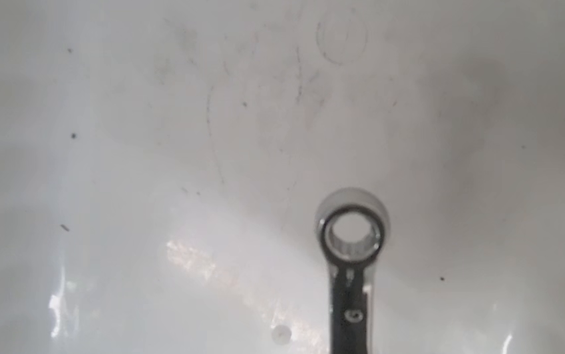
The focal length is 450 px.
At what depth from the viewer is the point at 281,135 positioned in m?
0.12

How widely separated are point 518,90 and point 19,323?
0.15 m

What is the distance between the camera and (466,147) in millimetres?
113

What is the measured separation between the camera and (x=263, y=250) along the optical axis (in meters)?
0.13

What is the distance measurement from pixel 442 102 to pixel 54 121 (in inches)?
3.89

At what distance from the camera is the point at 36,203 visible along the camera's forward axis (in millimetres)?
132

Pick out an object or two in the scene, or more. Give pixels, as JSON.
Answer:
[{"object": "small wrench", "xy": [353, 320]}]

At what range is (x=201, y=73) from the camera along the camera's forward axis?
0.12m

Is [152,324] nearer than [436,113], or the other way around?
[436,113]

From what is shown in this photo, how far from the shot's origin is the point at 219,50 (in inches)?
4.48

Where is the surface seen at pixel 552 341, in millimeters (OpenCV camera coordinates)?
(83, 48, 126)

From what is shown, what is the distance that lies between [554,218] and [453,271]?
3.1 centimetres

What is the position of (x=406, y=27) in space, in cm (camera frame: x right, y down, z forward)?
(3.1, -3.4, 10.6)

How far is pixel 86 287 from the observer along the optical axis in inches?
5.48

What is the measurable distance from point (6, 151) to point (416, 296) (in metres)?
0.12

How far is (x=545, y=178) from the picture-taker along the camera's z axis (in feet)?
0.37

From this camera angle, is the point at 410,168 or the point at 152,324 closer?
the point at 410,168
